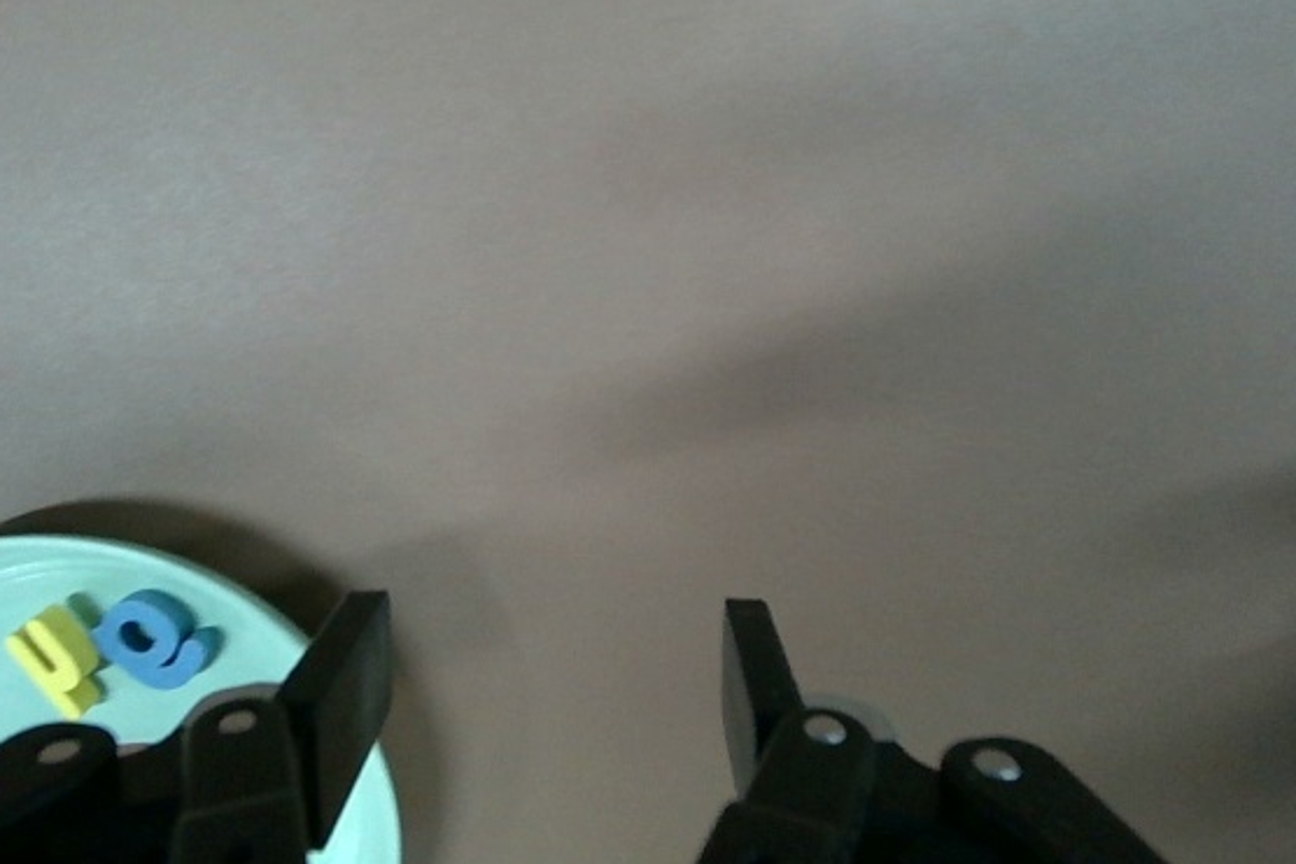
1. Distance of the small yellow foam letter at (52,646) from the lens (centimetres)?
roughly 27 centimetres
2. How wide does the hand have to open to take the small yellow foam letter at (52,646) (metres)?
roughly 0.02 metres
